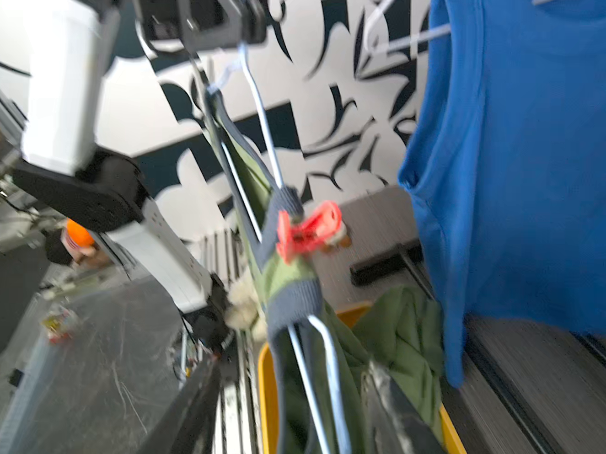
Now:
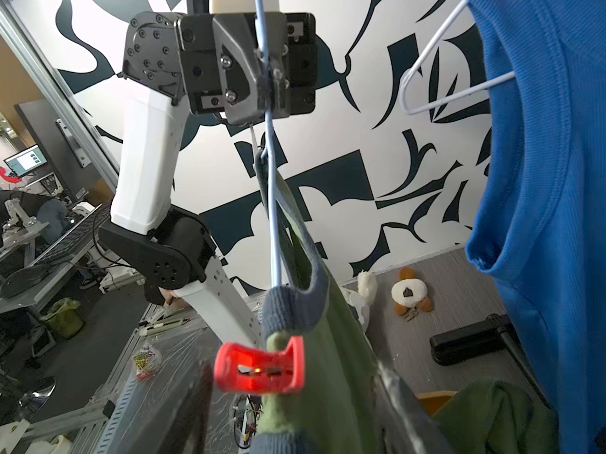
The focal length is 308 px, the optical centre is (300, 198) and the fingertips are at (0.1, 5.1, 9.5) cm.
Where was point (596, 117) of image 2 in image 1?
[496, 69]
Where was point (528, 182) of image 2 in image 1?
[448, 119]
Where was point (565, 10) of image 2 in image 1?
out of view
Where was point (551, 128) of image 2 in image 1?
[468, 76]
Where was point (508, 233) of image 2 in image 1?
[429, 161]
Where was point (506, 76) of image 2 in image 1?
[444, 28]
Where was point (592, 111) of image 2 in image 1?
[494, 64]
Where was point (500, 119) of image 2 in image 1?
[434, 66]
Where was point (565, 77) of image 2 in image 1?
[482, 35]
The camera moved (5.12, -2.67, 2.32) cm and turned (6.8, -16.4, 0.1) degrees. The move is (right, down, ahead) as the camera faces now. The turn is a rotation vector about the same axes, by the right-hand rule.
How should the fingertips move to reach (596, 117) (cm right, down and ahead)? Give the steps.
Same point in image 1: (496, 69)
Lens distortion: small
With the camera's turn undone = (496, 69) rotated by (-6.8, 16.4, -0.1) degrees = (637, 81)
Disparity in x = 637 - 596 = 41 px
Pixels from centre = 637 - 300 = 337 px
Depth = (focal length * move right - pixels from centre * move ahead) / disparity = (308 * 5.12 - 337 * 2.32) / 41 = (1576.96 - 781.84) / 41 = 795.12 / 41 = 19.4 cm
Right of the camera: about 18.8 cm
Down from the camera: about -4.8 cm
From the fingertips = (right, down, depth) - fingertips = (18.8, -4.8, 19.4) - (0.1, 5.1, 9.5) = (18.7, -9.9, 9.9) cm
Is that point where the fingertips would close? no
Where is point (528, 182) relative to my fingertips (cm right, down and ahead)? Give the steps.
Same point in image 1: (448, 119)
Lens distortion: small
With the camera's turn undone = (448, 119) rotated by (-6.8, 16.4, -0.1) degrees = (571, 145)
Disparity in x = 571 - 528 = 43 px
Pixels from centre = 571 - 300 = 271 px
Depth = (focal length * move right - pixels from centre * move ahead) / disparity = (308 * 5.12 - 271 * 2.32) / 43 = (1576.96 - 628.72) / 43 = 948.24 / 43 = 22.1 cm
Right of the camera = (x - centre x) * depth / focal length = (528 - 300) * 22.1 / 308 = 16.4 cm
Down from the camera = (y - centre y) * depth / focal length = (182 - 198) * 22.1 / 308 = -1.1 cm
From the fingertips = (right, down, depth) - fingertips = (16.4, -1.1, 22.1) - (0.1, 5.1, 9.5) = (16.3, -6.2, 12.6) cm
Is that point where the fingertips would close? no
